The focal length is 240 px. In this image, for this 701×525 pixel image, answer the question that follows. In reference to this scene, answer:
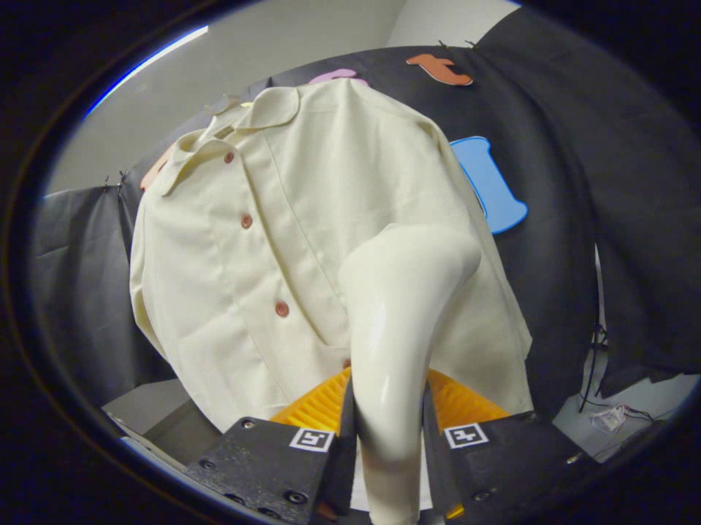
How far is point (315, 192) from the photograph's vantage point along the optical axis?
222 millimetres

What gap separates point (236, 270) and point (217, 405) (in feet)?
0.603

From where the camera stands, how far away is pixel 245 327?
20.7 centimetres

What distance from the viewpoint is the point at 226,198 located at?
22.6 cm

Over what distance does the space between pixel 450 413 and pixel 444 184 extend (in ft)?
0.670

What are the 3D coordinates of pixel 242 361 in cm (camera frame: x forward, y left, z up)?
(20.3, 11.3, -10.9)

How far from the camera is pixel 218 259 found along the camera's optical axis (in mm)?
223

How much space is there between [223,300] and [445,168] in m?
0.264

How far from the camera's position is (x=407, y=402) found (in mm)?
90

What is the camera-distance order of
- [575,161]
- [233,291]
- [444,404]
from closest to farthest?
[444,404], [233,291], [575,161]

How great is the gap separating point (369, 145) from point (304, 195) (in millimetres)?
92

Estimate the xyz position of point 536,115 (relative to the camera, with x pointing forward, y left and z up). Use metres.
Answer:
(0.447, -0.567, 0.578)

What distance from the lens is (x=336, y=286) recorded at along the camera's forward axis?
0.662ft

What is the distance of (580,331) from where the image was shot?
1.525ft

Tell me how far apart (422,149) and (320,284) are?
0.178 m

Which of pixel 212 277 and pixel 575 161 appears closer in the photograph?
pixel 212 277

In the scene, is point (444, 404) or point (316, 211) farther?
point (316, 211)

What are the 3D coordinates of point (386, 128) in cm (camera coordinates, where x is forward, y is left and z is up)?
(22.4, -3.3, 17.1)

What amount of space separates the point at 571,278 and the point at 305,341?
0.705 metres

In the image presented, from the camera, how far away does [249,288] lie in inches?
8.35

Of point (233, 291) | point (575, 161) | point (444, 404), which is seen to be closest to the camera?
point (444, 404)

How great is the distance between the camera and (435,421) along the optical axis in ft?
0.232

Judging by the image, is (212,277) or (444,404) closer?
(444,404)
